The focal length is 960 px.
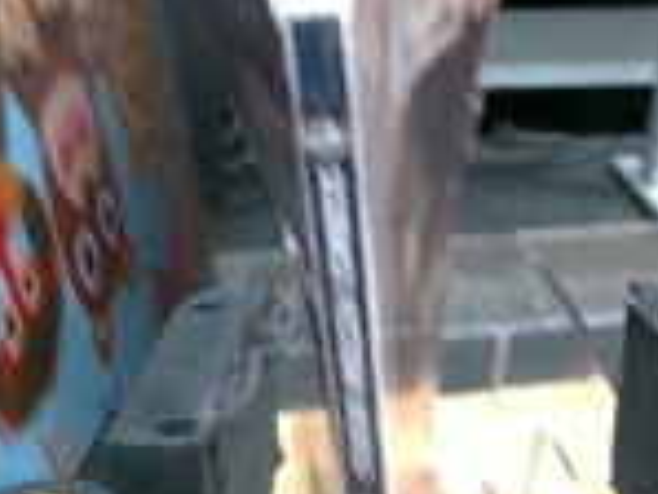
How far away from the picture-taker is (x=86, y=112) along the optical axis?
19.6cm

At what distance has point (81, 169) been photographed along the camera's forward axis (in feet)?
0.617

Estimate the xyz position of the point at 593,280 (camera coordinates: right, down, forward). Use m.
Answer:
(0.096, 0.012, 0.343)

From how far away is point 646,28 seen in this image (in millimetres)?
1864

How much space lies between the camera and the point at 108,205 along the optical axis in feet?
0.666

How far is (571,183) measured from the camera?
2.030 metres

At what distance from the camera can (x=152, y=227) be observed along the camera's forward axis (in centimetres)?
23.9

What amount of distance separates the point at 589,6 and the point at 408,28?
1.785m

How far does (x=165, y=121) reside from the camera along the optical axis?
261mm

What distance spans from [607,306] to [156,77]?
0.184 meters

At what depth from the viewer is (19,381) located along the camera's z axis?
0.485 ft

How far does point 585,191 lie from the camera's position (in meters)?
2.004

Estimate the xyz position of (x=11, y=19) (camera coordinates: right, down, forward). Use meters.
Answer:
(-0.052, -0.037, 0.161)

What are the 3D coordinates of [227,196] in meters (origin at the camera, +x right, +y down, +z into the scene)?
(-0.195, -0.096, 1.884)

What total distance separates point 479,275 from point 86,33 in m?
0.177
